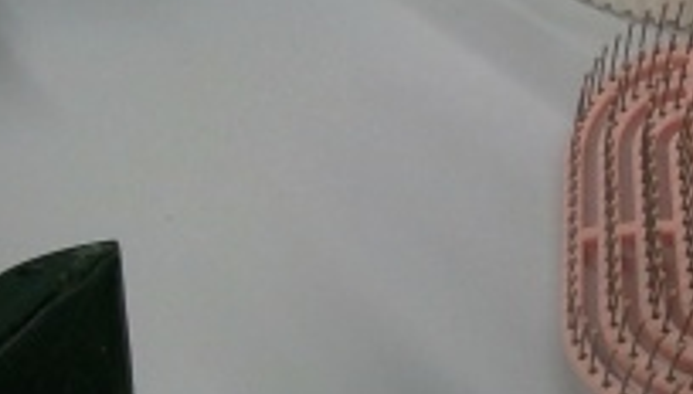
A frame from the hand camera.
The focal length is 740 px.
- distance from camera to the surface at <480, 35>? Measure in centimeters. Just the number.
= 26.0
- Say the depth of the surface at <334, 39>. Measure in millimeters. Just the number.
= 276
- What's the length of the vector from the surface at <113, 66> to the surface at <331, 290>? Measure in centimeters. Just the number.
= 14.2
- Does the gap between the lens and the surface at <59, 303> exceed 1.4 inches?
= yes
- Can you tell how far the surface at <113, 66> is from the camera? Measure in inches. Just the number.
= 11.6
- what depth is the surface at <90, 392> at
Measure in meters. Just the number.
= 0.079
